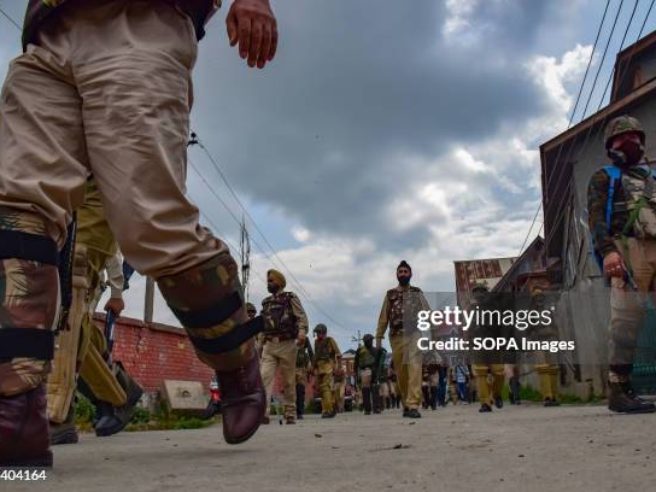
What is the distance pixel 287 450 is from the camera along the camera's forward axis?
239 cm

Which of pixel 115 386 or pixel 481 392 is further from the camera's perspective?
pixel 481 392

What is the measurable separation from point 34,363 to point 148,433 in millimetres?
3769

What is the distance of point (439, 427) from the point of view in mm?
3537

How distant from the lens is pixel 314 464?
5.92 ft

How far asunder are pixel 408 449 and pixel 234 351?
0.68m

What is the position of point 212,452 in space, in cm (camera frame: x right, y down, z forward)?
(-45, 81, 249)

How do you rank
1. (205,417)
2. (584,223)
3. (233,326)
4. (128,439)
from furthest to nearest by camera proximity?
(584,223), (205,417), (128,439), (233,326)

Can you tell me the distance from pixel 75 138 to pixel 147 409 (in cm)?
810

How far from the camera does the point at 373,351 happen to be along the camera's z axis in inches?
593

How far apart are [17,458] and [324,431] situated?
2.56m

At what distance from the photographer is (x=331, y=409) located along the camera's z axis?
40.4 feet

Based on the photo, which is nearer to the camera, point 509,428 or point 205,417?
point 509,428

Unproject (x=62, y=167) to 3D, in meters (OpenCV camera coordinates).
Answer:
(-0.74, -0.22, 1.77)

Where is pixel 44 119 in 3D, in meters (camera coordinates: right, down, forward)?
(-0.80, -0.36, 1.79)

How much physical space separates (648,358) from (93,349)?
7.70m

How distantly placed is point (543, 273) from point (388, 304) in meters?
20.9

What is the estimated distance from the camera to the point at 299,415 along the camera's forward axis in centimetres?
1421

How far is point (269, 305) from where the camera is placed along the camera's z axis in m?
8.91

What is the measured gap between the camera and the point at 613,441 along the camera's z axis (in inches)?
82.3

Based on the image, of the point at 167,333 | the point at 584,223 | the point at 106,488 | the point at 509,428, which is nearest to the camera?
the point at 106,488

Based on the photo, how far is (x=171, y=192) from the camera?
184 centimetres

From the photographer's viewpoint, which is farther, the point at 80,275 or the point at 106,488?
the point at 80,275
